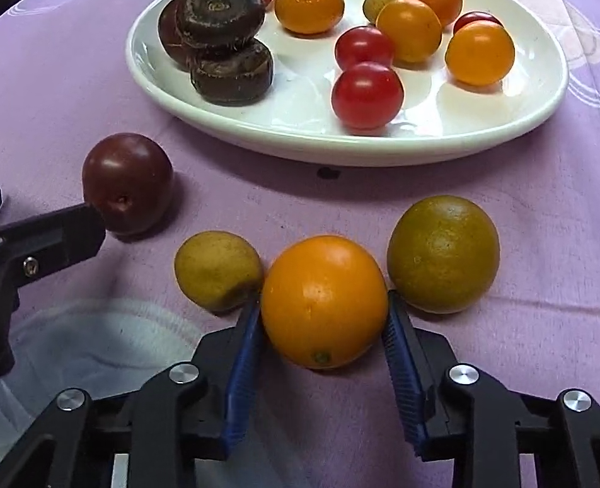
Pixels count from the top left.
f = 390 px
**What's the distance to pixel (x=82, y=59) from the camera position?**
234 millimetres

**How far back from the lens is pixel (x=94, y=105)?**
200 millimetres

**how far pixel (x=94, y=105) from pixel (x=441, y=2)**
226 millimetres

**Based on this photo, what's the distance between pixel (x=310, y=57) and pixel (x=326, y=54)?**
10 millimetres

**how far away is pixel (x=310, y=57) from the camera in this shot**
204 millimetres

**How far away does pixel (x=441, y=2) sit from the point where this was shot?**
199 millimetres

